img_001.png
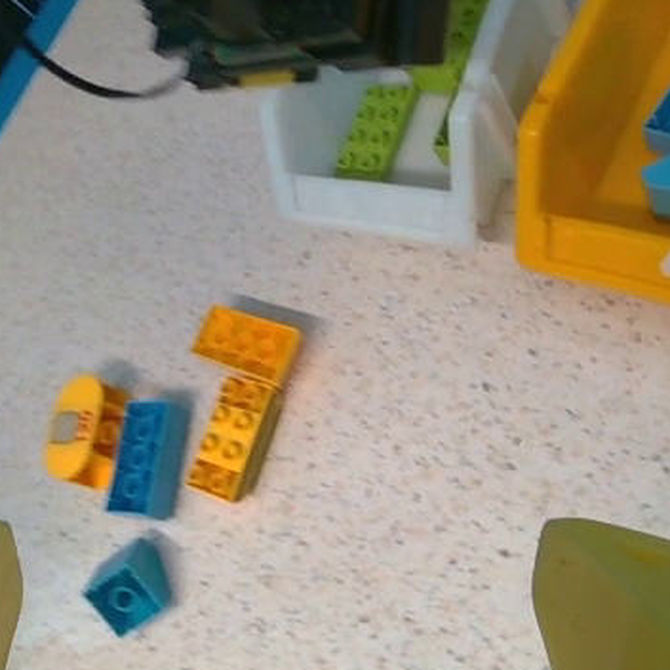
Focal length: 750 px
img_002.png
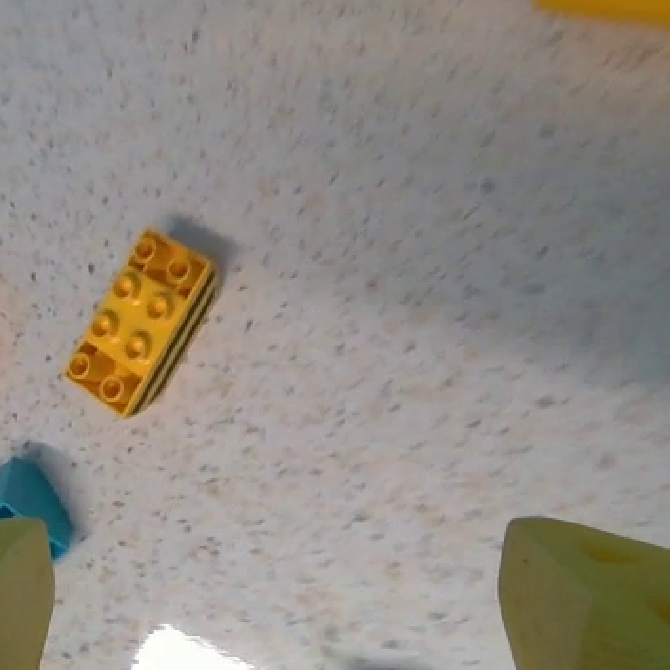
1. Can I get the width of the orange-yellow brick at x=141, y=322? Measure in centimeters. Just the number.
3.6
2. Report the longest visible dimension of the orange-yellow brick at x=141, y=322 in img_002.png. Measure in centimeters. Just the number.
6.2
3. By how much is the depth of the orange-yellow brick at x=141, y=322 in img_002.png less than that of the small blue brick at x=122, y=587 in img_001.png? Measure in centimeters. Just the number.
11.4
